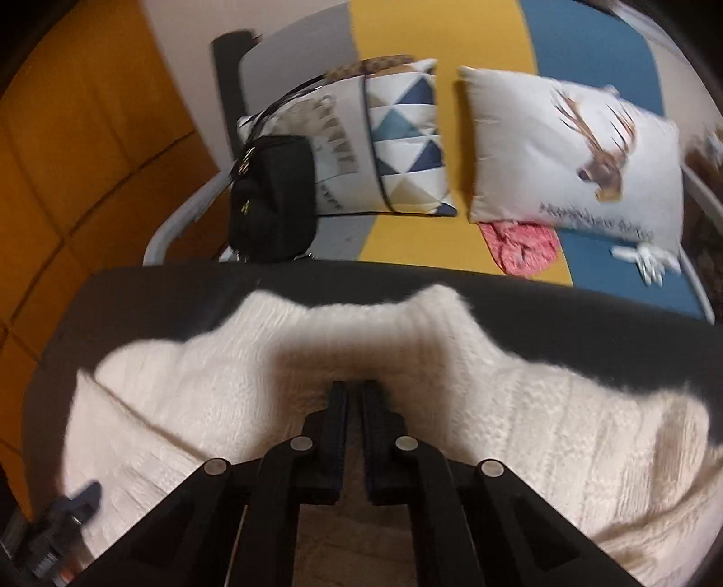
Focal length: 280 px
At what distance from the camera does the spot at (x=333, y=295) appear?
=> 19 cm.
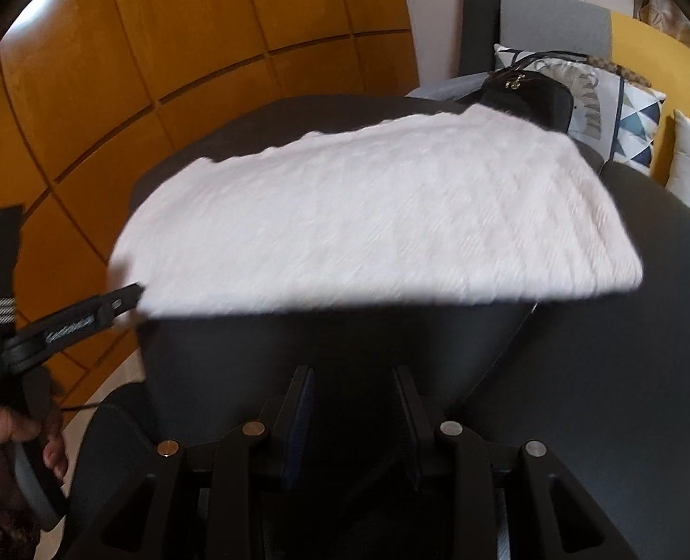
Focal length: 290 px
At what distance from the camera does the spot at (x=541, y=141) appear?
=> 19 cm.
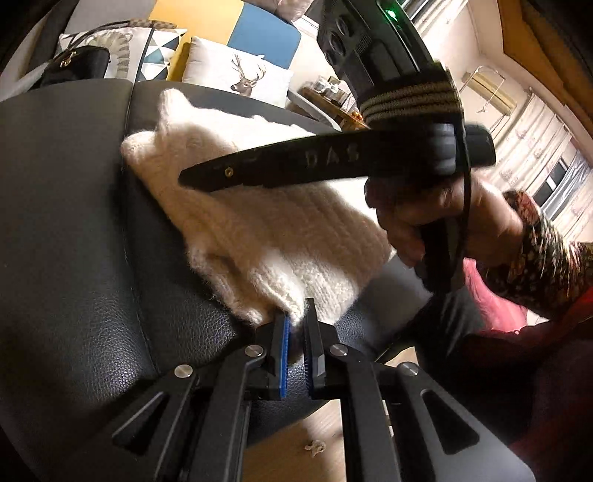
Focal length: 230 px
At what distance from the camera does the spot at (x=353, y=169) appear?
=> 10 cm.
